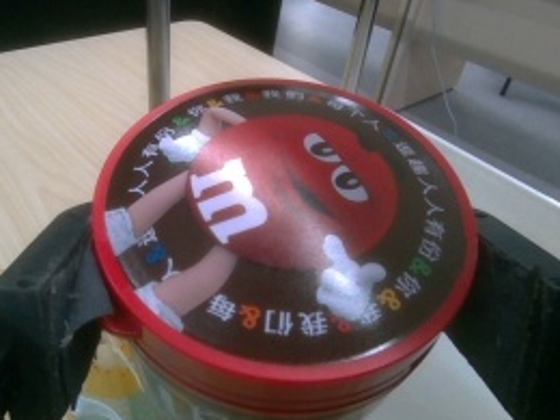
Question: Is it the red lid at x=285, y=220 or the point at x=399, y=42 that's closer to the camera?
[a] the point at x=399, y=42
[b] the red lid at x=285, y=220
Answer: b

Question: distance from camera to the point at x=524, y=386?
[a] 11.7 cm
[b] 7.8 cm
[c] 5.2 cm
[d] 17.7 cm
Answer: b

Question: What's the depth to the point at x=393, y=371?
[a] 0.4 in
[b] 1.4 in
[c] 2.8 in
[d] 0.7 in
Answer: c

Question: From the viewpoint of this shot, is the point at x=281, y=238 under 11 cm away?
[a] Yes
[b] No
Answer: a

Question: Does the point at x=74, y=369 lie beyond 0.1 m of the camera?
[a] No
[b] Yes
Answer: a

